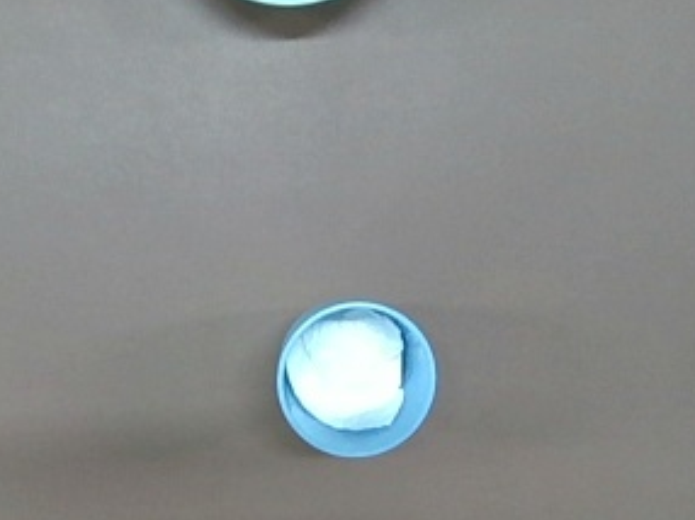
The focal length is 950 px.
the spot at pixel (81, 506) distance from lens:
554 millimeters
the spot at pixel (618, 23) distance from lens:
583 millimeters
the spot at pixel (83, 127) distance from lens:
545 millimeters
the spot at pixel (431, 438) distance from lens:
581 millimeters
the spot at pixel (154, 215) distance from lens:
553 millimeters
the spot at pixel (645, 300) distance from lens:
593 millimeters
